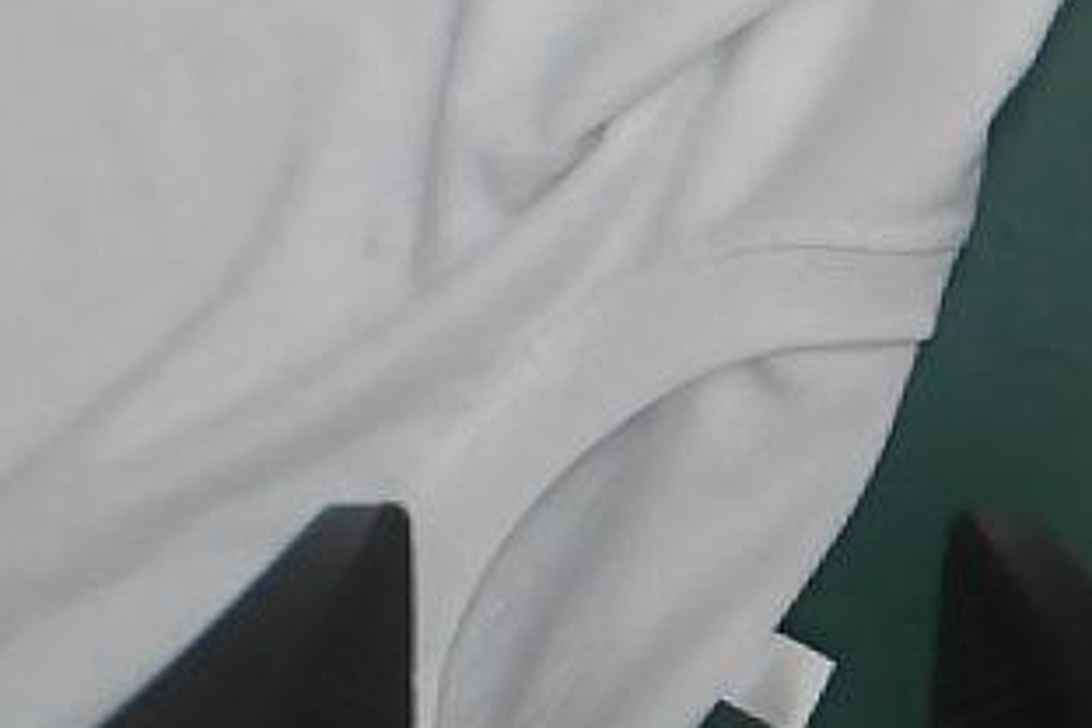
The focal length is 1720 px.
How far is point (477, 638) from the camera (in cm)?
32.6
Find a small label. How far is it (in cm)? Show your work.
Position in the image: (792, 680)
Edges: (760, 720), (799, 642)
Size in pixels = sqrt((799 - 760)^2 + (720 - 642)^2) = 87 px
Physical size: about 1.6 cm
Depth = focal length * physical size / size in pixels = 1720 * 1.6 / 87 = 31.6 cm
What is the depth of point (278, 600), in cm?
10.2
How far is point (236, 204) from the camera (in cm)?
35.0
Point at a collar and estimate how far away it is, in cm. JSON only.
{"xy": [694, 278], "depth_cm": 32.9}
